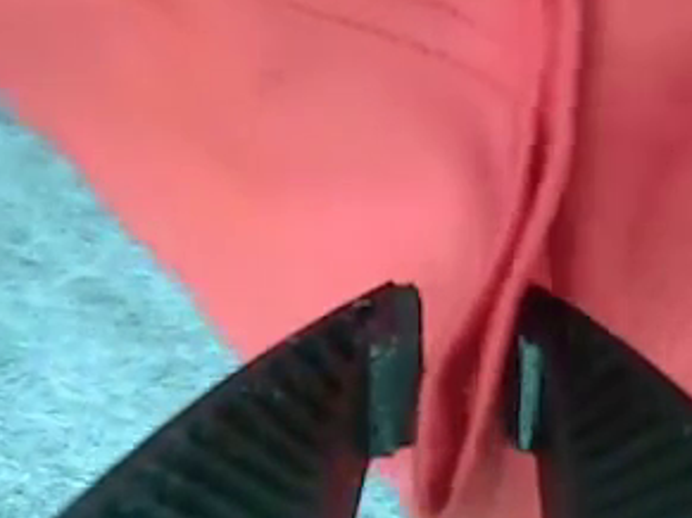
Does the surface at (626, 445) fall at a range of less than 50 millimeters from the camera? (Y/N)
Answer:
N
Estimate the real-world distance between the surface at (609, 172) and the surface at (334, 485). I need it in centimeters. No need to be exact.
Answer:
~5 centimeters
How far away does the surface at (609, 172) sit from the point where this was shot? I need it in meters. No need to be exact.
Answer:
~0.13 meters
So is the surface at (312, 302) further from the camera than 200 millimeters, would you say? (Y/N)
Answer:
N
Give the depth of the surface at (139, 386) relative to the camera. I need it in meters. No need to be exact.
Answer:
~0.20 meters
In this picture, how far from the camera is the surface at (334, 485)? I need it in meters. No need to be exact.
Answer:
~0.10 meters
